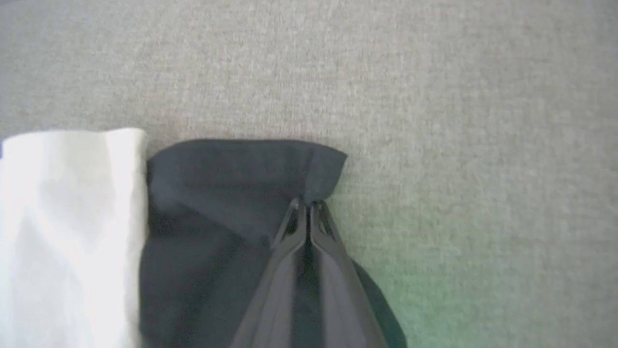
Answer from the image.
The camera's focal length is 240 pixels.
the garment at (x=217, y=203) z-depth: 10.5 cm
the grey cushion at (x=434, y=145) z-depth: 10.9 cm
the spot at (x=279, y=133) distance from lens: 11.9 cm
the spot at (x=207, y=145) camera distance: 11.2 cm
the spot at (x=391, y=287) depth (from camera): 10.5 cm
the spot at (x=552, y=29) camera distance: 11.0 cm
